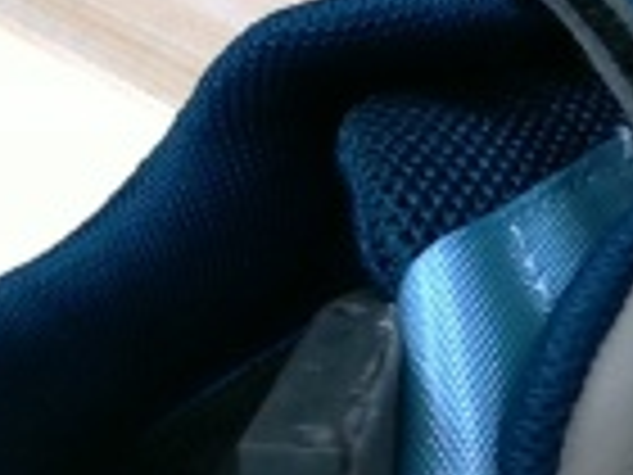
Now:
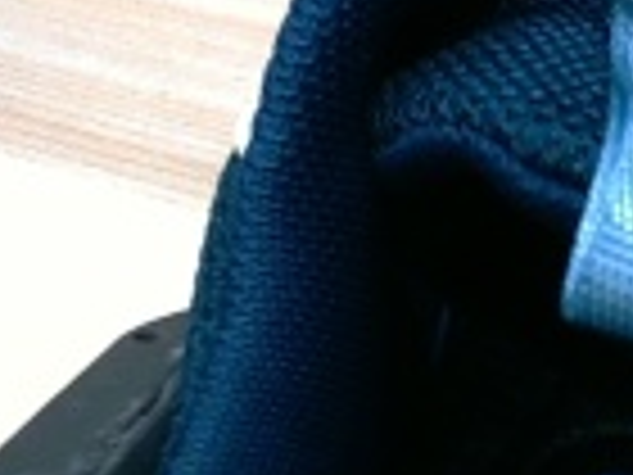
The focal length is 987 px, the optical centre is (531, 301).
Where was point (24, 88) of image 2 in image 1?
hidden
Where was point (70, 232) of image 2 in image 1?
hidden
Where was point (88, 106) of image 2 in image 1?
hidden
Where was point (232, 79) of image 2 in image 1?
hidden
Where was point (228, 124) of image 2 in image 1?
hidden
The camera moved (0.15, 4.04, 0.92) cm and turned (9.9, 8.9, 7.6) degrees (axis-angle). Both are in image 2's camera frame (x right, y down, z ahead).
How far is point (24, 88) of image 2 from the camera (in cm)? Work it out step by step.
Same point in image 1: hidden, so can't triangulate
Estimated depth ≈ 20.5 cm
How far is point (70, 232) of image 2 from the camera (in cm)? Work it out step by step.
Same point in image 1: hidden, so can't triangulate
Estimated depth ≈ 18.3 cm
